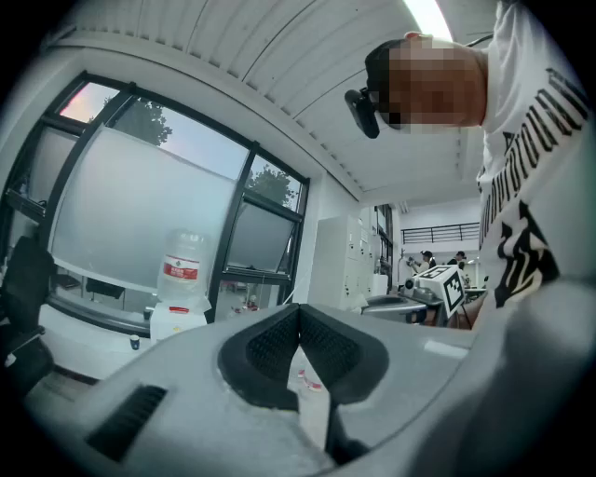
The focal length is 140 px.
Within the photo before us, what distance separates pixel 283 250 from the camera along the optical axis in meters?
1.880

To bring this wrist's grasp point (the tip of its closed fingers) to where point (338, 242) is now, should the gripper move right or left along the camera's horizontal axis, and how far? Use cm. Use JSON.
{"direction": "right", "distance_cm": 42.5}

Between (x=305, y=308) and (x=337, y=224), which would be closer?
(x=305, y=308)

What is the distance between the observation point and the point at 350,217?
148.7 centimetres

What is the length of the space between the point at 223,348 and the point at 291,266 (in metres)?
1.776

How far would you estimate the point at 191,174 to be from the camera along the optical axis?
3.628ft

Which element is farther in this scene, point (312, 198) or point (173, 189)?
point (312, 198)

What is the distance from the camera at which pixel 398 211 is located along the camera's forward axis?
6.748m

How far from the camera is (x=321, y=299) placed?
1371 millimetres

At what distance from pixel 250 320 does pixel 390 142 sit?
229.9 cm

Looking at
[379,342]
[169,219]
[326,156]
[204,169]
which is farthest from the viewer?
[326,156]

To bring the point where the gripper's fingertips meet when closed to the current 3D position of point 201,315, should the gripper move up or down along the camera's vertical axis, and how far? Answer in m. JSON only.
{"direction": "down", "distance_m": 0.418}

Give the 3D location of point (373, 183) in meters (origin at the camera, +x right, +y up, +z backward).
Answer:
(1.466, 0.998, -2.414)

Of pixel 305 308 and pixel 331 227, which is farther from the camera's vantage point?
pixel 331 227

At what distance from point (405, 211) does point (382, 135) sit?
723.9 centimetres

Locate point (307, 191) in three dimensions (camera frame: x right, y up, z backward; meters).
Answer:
(0.160, 0.687, -2.103)

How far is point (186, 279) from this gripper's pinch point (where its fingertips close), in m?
0.783

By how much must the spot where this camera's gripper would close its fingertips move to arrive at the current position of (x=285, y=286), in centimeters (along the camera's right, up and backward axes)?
(-16.4, -60.7, -165.7)

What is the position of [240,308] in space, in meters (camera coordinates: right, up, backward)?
(-0.803, -1.035, -1.784)

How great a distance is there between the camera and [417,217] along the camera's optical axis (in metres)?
6.152

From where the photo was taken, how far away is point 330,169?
2.019 m

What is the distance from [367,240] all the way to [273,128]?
71.29 inches

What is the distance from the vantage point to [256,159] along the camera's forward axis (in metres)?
1.651

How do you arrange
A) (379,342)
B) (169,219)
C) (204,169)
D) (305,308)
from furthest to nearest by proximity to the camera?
(204,169)
(169,219)
(305,308)
(379,342)

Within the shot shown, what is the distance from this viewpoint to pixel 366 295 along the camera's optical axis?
158.7cm

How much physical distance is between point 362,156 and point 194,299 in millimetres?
2529

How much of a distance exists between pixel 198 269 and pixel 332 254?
120.6 centimetres
